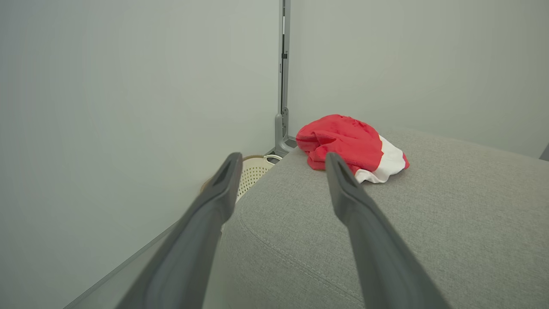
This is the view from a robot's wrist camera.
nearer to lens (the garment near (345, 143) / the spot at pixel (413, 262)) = spot at pixel (413, 262)
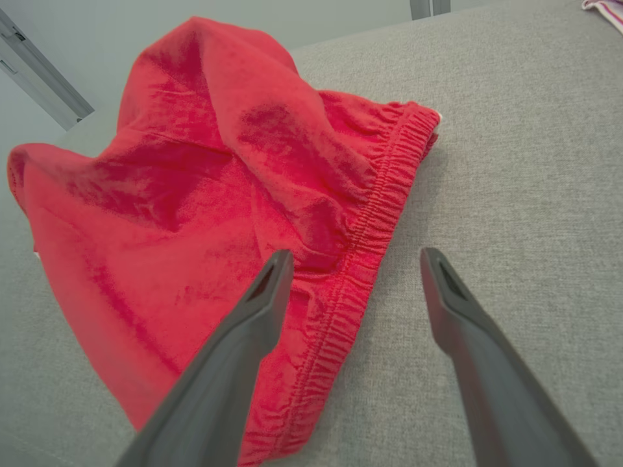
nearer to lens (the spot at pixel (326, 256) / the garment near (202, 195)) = spot at pixel (326, 256)
